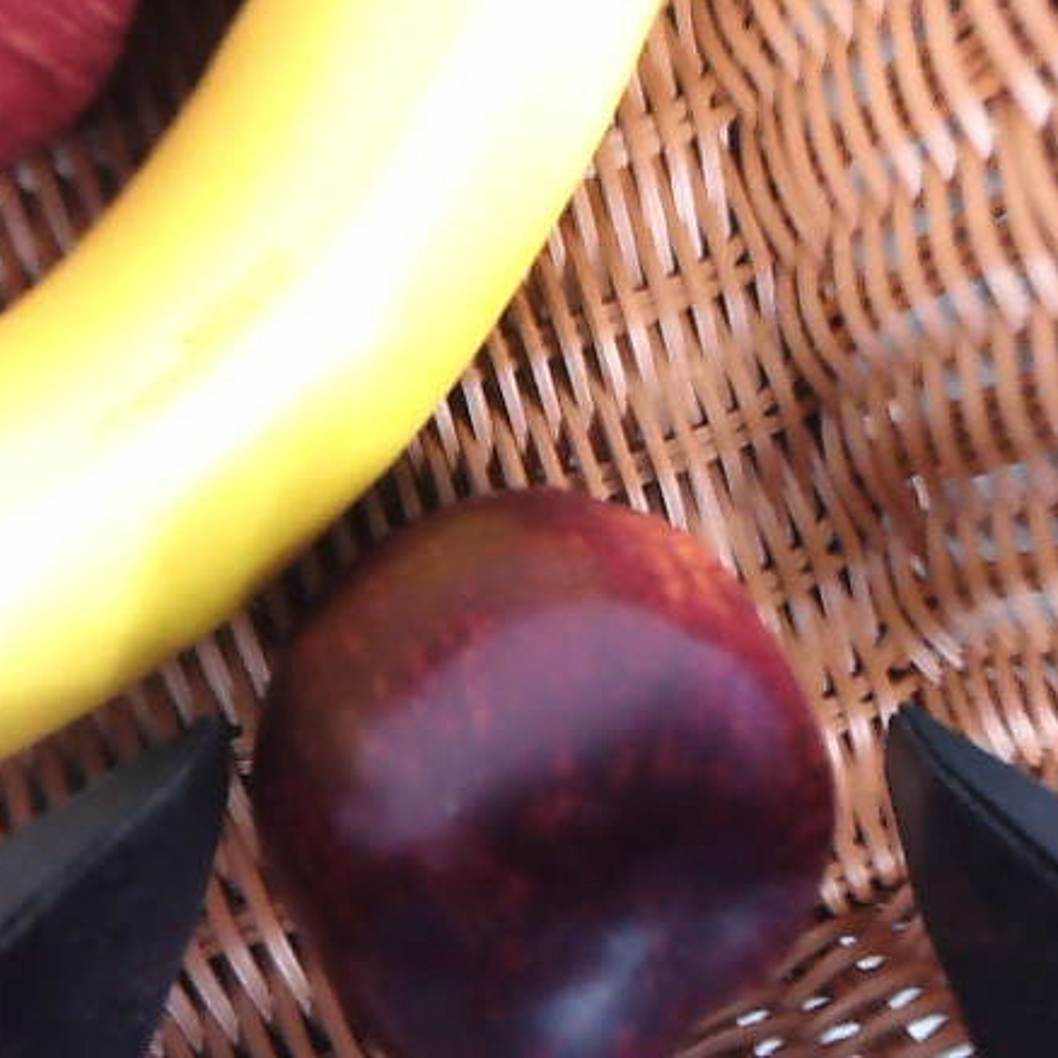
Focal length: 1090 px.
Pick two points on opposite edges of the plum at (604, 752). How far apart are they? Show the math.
Real span ≈ 5.4 cm
Endpoints: (299, 928), (783, 650)
Span in the image = √((783 - 299)² + (928 - 650)²) = 558 px
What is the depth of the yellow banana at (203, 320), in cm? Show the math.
Real span ≈ 4.1 cm
Endpoints: (99, 220), (370, 481)
Span in the image = √((370 - 99)² + (481 - 220)²) = 376 px
Distance from the camera = focal length · real span / span in the image = 1090 · 4.1 / 376 = 11.9 cm
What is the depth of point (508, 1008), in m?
0.10
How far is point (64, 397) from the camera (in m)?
0.11
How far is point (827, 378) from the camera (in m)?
0.16
